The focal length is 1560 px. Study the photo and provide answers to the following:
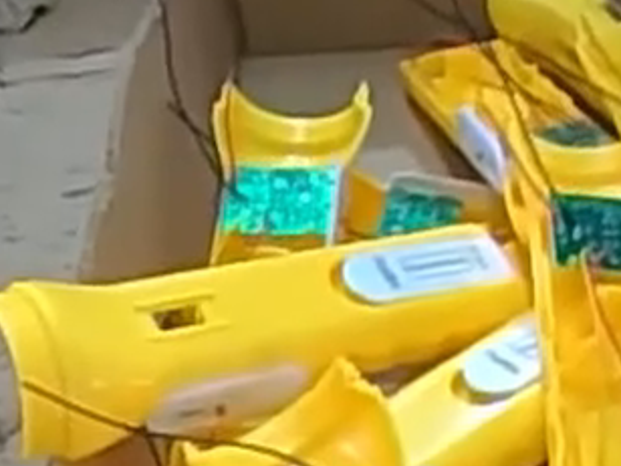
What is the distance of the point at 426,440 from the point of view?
1.393 feet

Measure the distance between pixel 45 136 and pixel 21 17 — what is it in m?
0.08

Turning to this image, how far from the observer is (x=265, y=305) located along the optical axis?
43.3 centimetres

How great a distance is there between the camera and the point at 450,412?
431 mm

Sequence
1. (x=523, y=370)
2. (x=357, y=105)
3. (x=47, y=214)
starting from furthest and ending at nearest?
(x=47, y=214) → (x=357, y=105) → (x=523, y=370)

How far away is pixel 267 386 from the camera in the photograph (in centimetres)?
42.0

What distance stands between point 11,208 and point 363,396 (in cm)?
23.2

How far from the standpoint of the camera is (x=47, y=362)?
39.9cm

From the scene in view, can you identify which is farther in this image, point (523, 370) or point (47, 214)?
point (47, 214)

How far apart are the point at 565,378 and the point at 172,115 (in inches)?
7.10

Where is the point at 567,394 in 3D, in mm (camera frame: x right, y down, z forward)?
(69, 43, 422)

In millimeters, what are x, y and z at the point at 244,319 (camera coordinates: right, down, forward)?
(-18, 24, 425)

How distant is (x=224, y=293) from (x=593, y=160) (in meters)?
0.13

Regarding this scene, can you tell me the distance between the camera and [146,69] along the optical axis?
53.4 cm

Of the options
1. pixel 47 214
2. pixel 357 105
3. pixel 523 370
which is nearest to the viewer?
pixel 523 370

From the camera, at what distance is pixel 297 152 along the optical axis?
53.7cm

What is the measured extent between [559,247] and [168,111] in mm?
159

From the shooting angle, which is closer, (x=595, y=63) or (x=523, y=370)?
(x=523, y=370)

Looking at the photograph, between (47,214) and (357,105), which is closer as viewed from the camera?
(357,105)

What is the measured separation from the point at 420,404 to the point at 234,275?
6.3cm

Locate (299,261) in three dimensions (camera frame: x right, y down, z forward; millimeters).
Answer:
(-3, 8, 451)

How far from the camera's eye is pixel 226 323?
1.389 feet

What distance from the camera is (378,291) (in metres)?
0.45
